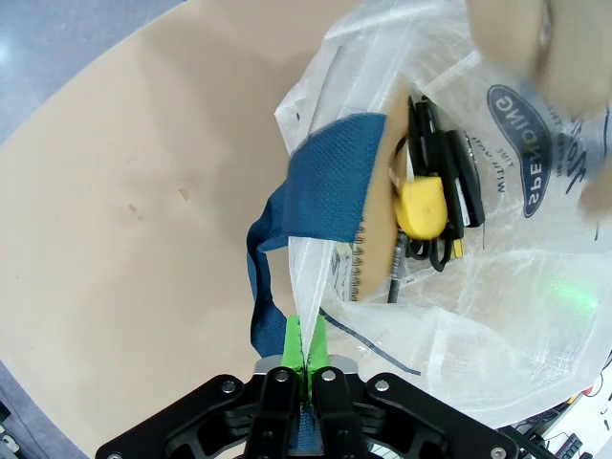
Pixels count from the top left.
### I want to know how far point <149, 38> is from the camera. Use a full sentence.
Relative to the camera, point <149, 38> sits at a depth of 31.2 cm.

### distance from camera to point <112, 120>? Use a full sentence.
The camera is separated from point <112, 120> by 32.1 cm.

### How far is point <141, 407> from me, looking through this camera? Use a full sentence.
The camera's distance to point <141, 407> comes out to 37.8 cm.

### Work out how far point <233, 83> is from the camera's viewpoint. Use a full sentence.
The distance from the camera to point <233, 83> is 33.7 cm.

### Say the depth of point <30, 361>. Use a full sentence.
The camera's distance to point <30, 361> comes out to 34.5 cm.

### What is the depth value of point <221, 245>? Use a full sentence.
As far as I can tell, point <221, 245> is 36.2 cm from the camera.

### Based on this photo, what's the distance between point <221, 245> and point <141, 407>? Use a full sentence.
As the crow flies, point <221, 245> to point <141, 407> is 24.9 cm.

